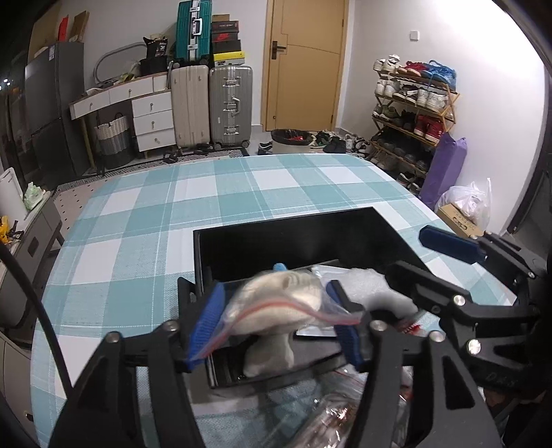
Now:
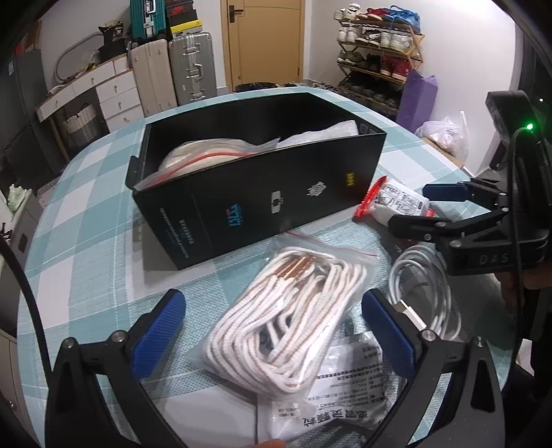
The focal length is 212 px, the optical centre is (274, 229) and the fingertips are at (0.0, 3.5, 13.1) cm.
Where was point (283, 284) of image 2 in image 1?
[330, 432]
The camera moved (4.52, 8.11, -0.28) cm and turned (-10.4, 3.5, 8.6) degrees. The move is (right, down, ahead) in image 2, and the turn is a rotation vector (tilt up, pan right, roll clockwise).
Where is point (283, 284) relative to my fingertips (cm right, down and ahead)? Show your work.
In image 1: (330, 432)
Lens distortion: too large to triangulate
Depth: about 11.4 cm
Right of the camera = (x - centre x) * depth / focal length = (283 - 274) * 11.4 / 212 = 0.5 cm
Down from the camera = (y - centre y) * depth / focal length = (284 - 229) * 11.4 / 212 = 3.0 cm
Offset = (right, down, depth) - fingertips = (0.5, 3.0, 11.4) - (0.0, 3.5, 13.1) = (0.5, -0.5, -1.7) cm
Would the fingertips close on that exact spot? yes
